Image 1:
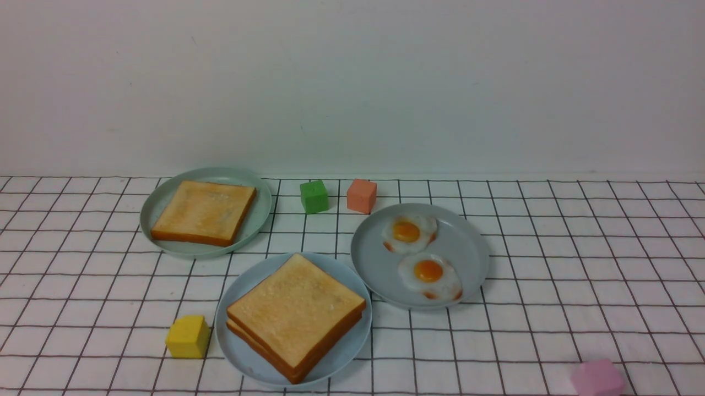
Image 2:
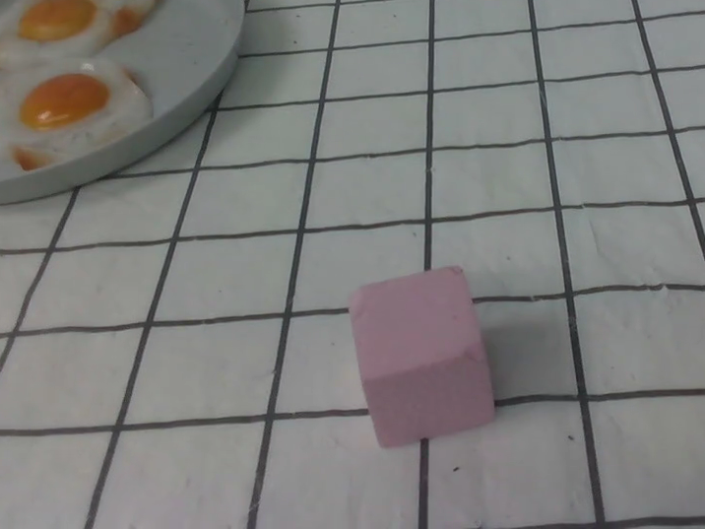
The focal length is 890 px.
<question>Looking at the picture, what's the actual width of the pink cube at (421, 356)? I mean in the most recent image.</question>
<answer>approximately 34 mm</answer>
